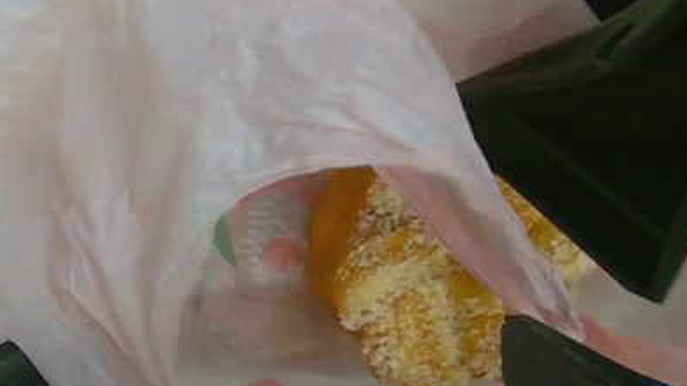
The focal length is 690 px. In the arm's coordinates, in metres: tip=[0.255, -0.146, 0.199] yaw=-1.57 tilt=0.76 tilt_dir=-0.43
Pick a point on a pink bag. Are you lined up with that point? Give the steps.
Pink bag: at (261, 22)
Where the gripper would land if it went straight down: (159, 209)
Error right in the image ~ -0.013 m (measured in the arm's xy plane; from this camera angle, the point appears right of the landing spot)
Error up in the image ~ 0.061 m
Image right, in the arm's axes = (cos(yaw), sin(yaw)) = (cos(-1.57), sin(-1.57)) = (0.001, -1.000)
Image up, in the arm's axes = (-sin(yaw), cos(yaw)) = (1.000, 0.001)
Move = error right * image right + error up * image up = -0.013 * (0.001, -1.000) + 0.061 * (1.000, 0.001) = (0.061, 0.013) m
Target = tip + move = (0.255, -0.146) + (0.061, 0.013) = (0.316, -0.133) m
Distance to move = sqrt(0.061**2 + 0.013**2) = 0.062 m
Lined up (within 0.02 m)? 0.062 >= 0.02, so no
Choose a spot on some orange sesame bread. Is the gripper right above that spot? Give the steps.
Orange sesame bread: at (427, 321)
Where the gripper would land if it went straight down: (159, 209)
Error right in the image ~ 0.092 m
Error up in the image ~ -0.039 m
Image right, in the arm's axes = (cos(yaw), sin(yaw)) = (cos(-1.57), sin(-1.57)) = (0.001, -1.000)
Image up, in the arm's axes = (-sin(yaw), cos(yaw)) = (1.000, 0.001)
Move = error right * image right + error up * image up = 0.092 * (0.001, -1.000) + (-0.039) * (1.000, 0.001) = (-0.039, -0.092) m
Target = tip + move = (0.255, -0.146) + (-0.039, -0.092) = (0.216, -0.238) m
Distance to move = sqrt((-0.039)**2 + (-0.092)**2) = 0.100 m
Lined up (within 0.02 m)? 0.100 >= 0.02, so no
